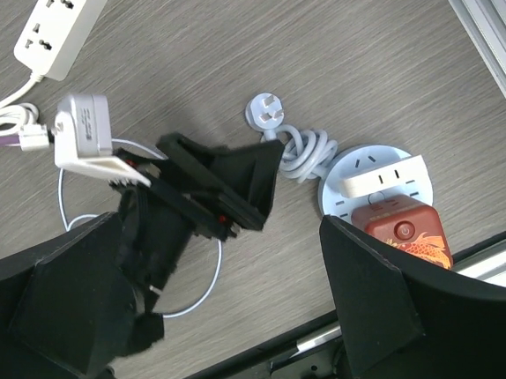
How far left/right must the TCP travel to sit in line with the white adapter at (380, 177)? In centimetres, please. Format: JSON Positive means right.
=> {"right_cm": 12.1}
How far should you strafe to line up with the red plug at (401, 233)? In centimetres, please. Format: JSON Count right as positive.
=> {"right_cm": 13.9}
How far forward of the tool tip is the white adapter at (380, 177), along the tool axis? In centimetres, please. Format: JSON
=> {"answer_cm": 8.8}
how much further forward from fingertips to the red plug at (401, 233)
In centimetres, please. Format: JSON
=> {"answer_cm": 5.7}
